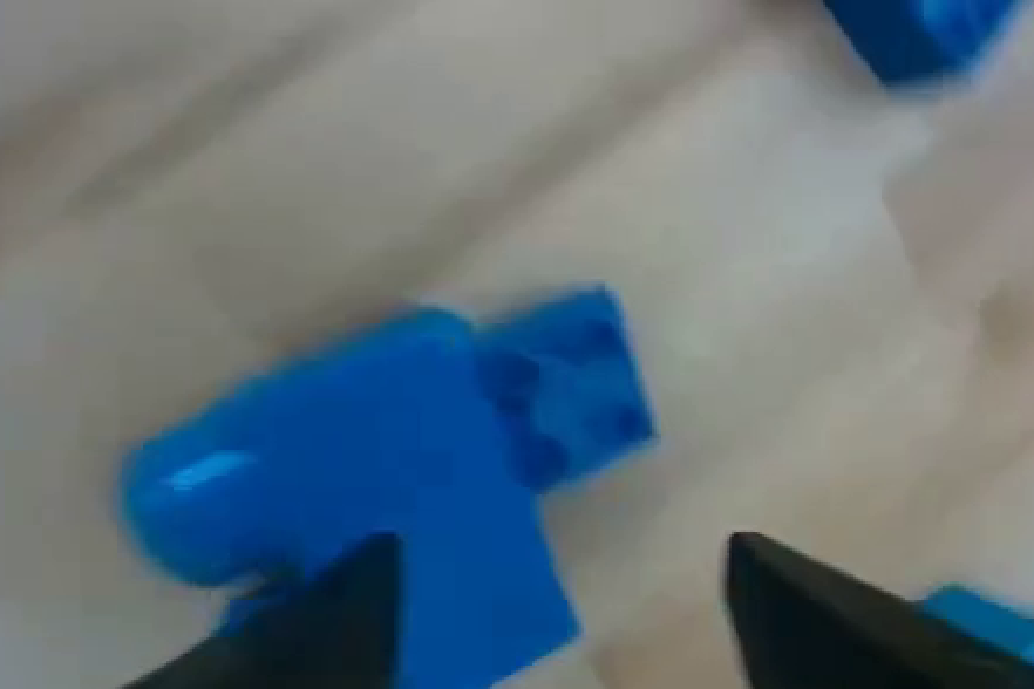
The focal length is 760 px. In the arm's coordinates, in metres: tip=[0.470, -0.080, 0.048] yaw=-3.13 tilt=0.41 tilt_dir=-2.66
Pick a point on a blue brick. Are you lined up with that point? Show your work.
Blue brick: pixel (376, 479)
Going straight down, the gripper lands at: (519, 526)
Gap right in the image ≈ -0.023 m
Gap up in the image ≈ 0.010 m
Image right, in the arm's axes = (cos(yaw), sin(yaw)) = (cos(-3.13), sin(-3.13)) = (-1.000, -0.012)
Image up, in the arm's axes = (-sin(yaw), cos(yaw)) = (0.012, -1.000)
Move = gap right * image right + gap up * image up = -0.023 * (-1.000, -0.012) + 0.010 * (0.012, -1.000) = (0.023, -0.010) m
New position = tip + move = (0.470, -0.080) + (0.023, -0.010) = (0.493, -0.090) m
Length of the move = sqrt(0.023^2 + (-0.010)^2) = 0.025 m
Lined up (within 0.02 m)? 0.025 >= 0.02, so no
